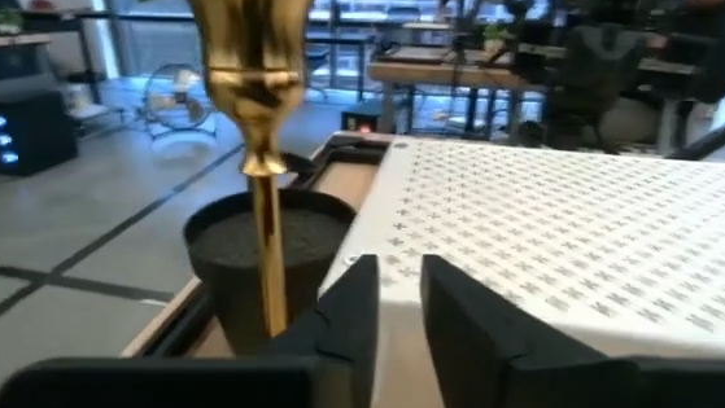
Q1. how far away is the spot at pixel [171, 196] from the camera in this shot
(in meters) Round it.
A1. Depth: 2.69 m.

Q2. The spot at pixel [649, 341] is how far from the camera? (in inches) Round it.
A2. About 6 in.

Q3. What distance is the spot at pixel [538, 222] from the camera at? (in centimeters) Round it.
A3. Estimated at 22 cm.

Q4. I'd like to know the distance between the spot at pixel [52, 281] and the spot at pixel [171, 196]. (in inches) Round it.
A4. 37 in or so.

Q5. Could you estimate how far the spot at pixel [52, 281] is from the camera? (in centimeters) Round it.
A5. It's 186 cm away.

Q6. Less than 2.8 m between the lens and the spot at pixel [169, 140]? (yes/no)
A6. no

